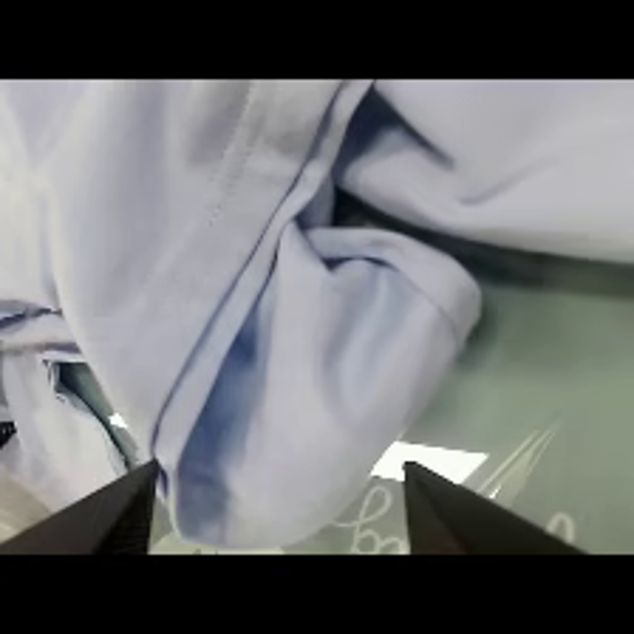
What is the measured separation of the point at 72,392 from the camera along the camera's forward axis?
1.304ft

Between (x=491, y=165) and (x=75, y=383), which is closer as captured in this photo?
(x=491, y=165)

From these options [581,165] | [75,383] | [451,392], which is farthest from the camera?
[75,383]

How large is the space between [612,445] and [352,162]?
0.103 metres

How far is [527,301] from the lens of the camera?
16.8 centimetres

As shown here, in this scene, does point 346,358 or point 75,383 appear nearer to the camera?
point 346,358

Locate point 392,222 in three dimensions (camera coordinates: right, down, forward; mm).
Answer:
(34, -38, 188)

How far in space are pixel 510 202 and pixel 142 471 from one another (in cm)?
12.0

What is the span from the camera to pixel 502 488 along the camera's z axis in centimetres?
20.1

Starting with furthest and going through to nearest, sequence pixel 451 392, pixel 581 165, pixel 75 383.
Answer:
pixel 75 383 > pixel 451 392 > pixel 581 165

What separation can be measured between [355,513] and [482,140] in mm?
156

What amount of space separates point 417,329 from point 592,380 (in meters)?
0.046

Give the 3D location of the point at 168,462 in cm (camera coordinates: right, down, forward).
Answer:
(-3.5, 3.7, 21.5)

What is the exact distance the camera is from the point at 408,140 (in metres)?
0.169

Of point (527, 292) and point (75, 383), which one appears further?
point (75, 383)

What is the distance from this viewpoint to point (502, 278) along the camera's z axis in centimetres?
17.1

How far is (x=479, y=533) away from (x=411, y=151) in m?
0.097

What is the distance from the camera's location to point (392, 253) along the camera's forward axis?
0.182 meters

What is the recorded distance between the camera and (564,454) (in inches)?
7.10

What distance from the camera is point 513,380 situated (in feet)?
0.596

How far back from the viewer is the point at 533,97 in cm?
14.1

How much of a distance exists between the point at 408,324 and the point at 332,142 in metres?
0.055

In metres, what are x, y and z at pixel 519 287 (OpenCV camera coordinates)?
(0.063, -0.017, 0.168)
